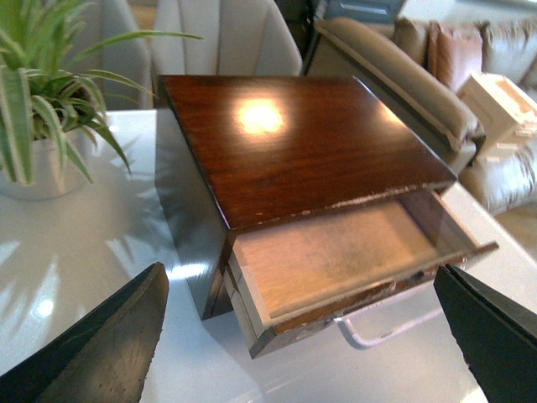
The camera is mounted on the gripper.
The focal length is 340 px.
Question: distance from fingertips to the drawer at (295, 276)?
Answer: 11.4 inches.

